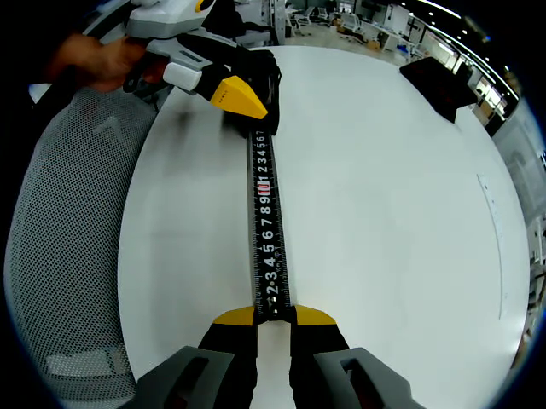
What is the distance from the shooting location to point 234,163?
17.1 cm

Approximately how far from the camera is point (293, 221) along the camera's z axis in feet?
0.488

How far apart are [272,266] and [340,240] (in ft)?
0.207

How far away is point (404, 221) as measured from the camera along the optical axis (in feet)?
0.478

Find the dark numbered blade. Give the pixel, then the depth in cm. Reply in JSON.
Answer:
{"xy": [264, 222], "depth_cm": 12.7}

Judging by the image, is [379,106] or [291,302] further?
[379,106]

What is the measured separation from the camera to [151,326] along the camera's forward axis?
0.116 meters

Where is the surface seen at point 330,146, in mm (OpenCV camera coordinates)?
(59, -75, 176)

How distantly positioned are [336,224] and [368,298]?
0.231 feet

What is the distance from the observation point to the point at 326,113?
0.640 ft

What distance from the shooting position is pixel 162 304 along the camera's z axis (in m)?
0.124

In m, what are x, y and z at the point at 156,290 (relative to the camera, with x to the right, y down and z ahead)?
(-0.108, 0.067, 0.129)

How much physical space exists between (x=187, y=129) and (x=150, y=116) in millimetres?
117

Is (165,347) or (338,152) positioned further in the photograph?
(338,152)

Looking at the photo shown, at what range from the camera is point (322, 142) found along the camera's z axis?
17.8cm

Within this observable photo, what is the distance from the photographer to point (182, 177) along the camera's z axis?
0.168m

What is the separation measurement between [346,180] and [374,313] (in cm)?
12.5

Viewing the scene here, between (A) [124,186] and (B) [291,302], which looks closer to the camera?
(B) [291,302]
